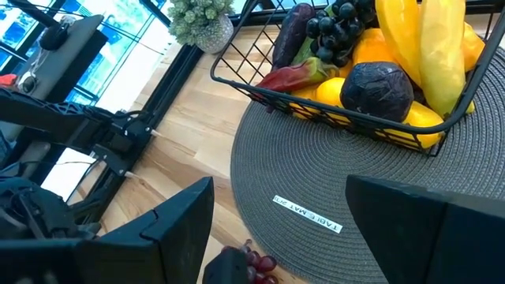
**In your own frame, how far and which ways do you need to move to touch the plum-like dark fruit at column 377, row 89 (cm)? Leave out the unit. Count right and down and forward as positive.**
(9.1, -2.2, 12.2)

